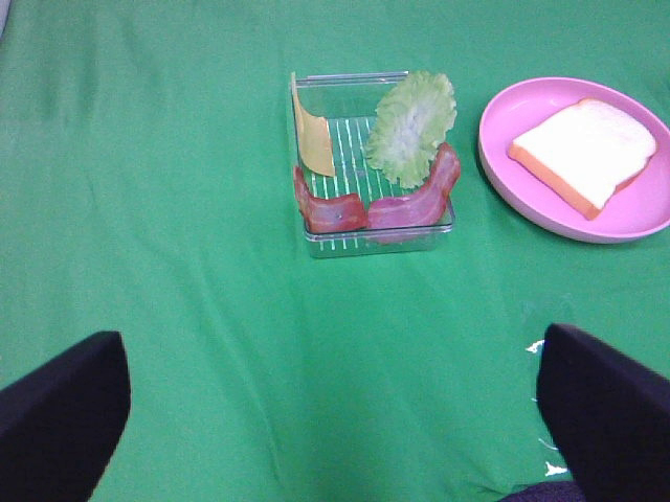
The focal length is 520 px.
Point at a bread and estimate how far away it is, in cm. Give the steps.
Pixel: (589, 151)
Endpoints: (548, 118), (630, 183)
Apparent size = sqrt((630 - 548)^2 + (183 - 118)^2) = 105 px
Physical size: about 10.3 cm
Distance = focal length * physical size / apparent size = 520 * 10.3 / 105 = 51.0 cm
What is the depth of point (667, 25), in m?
0.686
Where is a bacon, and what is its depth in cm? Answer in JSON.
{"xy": [338, 213], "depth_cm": 49.9}
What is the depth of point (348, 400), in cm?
41.4
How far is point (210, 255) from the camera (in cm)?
47.3
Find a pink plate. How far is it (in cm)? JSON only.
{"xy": [635, 213], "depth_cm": 51.2}
